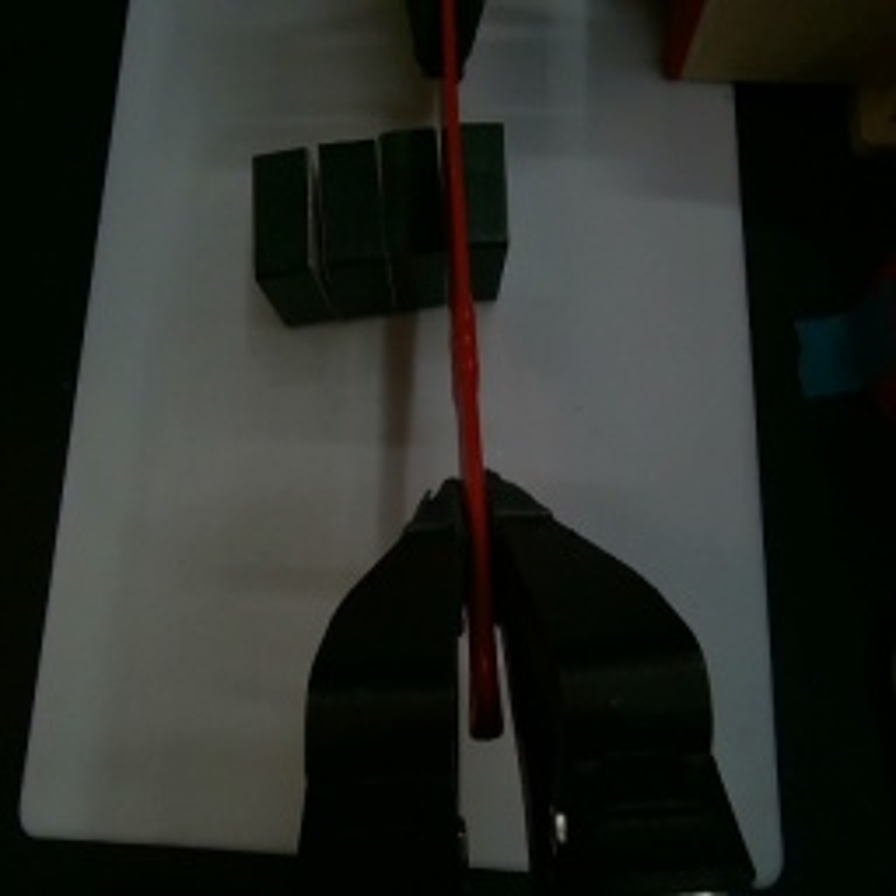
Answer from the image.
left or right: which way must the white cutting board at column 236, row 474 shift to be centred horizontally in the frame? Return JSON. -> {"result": "right"}
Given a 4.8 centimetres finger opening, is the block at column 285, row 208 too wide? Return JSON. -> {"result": false}
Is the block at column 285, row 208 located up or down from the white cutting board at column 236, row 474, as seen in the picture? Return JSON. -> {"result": "up"}
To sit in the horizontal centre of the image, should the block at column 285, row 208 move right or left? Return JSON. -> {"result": "right"}
